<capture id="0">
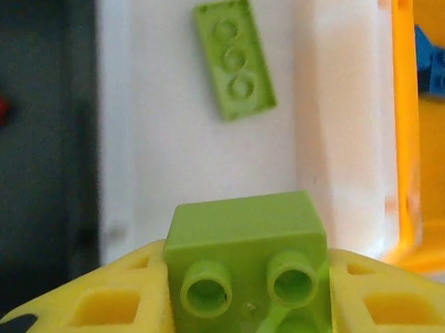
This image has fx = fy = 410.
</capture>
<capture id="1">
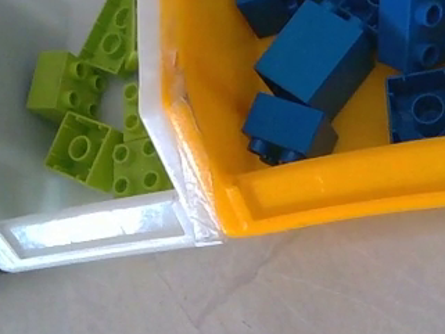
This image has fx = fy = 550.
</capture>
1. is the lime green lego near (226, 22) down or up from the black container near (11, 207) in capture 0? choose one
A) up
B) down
A) up
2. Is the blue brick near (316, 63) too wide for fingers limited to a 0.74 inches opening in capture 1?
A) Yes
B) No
A) Yes
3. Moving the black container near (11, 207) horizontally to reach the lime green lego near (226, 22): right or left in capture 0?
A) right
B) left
A) right
